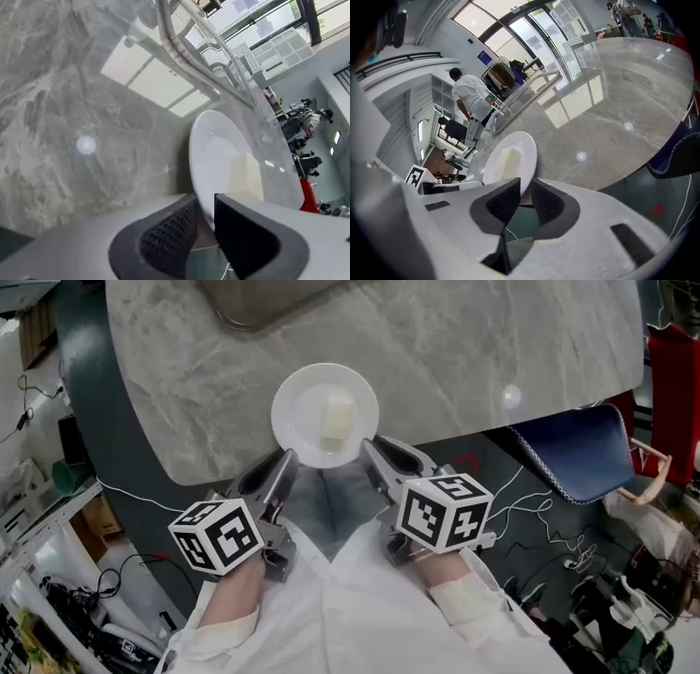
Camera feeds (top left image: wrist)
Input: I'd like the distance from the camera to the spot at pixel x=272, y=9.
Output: About 2.16 meters.
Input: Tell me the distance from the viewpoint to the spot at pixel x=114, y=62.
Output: About 0.11 meters.
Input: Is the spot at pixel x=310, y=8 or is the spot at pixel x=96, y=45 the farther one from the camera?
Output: The spot at pixel x=310, y=8.
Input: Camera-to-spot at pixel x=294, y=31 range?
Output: About 2.08 meters.
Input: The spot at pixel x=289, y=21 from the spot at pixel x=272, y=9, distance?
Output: About 0.58 meters.
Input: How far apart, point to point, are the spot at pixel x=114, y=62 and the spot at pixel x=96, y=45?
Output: About 0.02 meters.
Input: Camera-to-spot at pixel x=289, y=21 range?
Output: About 2.29 meters.
